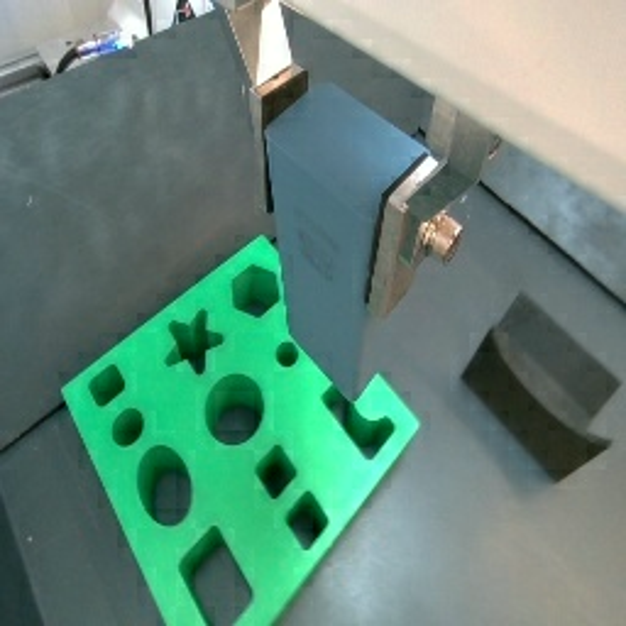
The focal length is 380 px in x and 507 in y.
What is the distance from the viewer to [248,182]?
47.5 cm

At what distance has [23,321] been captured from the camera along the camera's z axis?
35.8 centimetres

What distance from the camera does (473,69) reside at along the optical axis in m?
0.07

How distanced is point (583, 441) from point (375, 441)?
184 millimetres

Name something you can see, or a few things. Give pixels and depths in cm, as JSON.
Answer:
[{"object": "green board", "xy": [108, 392], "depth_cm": 36.8}]

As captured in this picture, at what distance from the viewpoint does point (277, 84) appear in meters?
0.13

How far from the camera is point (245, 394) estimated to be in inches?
14.95

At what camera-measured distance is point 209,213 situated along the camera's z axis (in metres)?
0.45

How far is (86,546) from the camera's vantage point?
13.00 inches

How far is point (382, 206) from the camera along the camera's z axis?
0.384 feet

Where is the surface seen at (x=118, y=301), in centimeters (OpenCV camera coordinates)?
(-19.8, -1.1, 40.4)

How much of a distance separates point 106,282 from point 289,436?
0.23 meters

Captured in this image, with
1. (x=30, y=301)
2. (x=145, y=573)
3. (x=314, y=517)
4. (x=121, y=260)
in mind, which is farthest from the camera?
(x=121, y=260)

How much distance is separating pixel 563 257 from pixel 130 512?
1.865 feet

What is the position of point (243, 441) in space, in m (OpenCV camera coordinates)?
(-0.062, 0.093, 0.378)

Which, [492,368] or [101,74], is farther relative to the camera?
[492,368]

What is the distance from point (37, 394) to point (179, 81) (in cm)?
27.1

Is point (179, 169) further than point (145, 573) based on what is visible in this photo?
Yes
